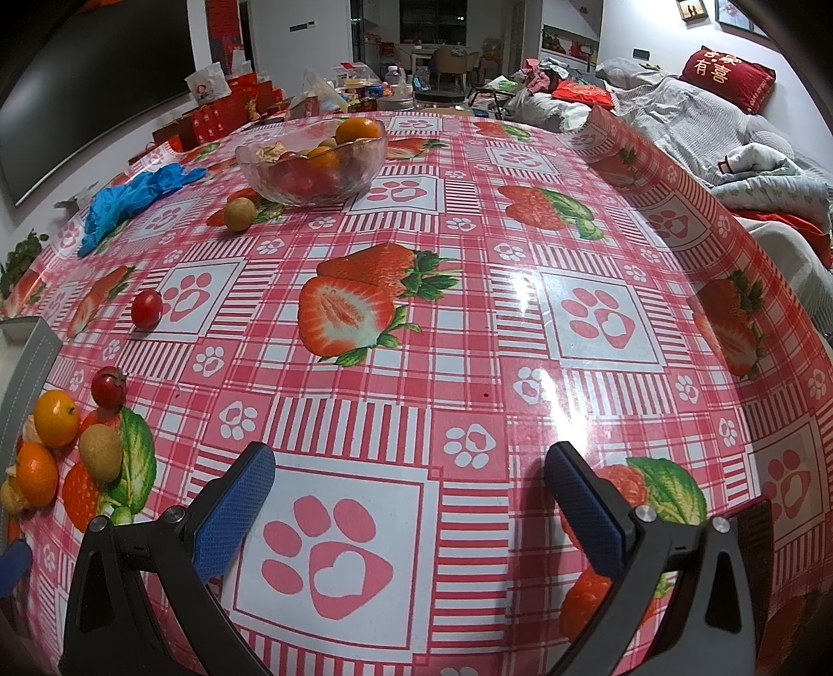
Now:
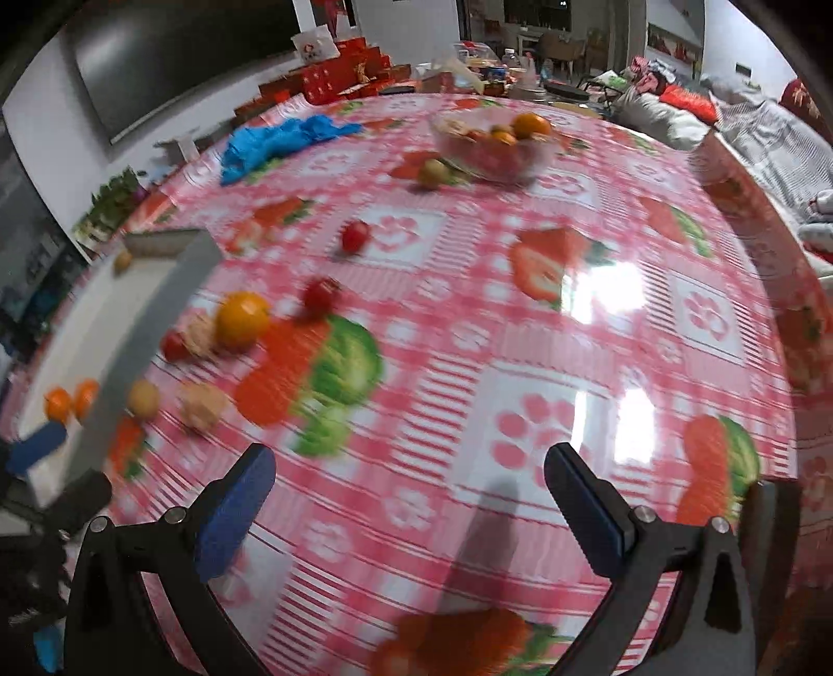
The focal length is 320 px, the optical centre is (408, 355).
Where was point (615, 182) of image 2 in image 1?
[470, 176]
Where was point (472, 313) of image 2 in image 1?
[244, 387]
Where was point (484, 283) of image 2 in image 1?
[264, 343]
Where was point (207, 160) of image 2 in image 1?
[72, 229]
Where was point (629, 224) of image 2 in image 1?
[481, 221]
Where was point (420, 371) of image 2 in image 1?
[185, 470]
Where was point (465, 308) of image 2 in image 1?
[237, 382]
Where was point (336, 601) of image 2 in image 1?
out of view
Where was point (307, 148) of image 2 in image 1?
[153, 204]
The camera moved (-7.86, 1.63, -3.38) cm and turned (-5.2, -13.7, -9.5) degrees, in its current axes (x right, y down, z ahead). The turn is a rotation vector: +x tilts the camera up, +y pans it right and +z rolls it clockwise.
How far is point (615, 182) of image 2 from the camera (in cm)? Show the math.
In image 1: (470, 176)
Lens distortion: too large to triangulate
Depth ≈ 24.9 cm
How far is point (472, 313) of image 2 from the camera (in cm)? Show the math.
In image 1: (244, 387)
Lens distortion: too large to triangulate
Depth ≈ 17.8 cm
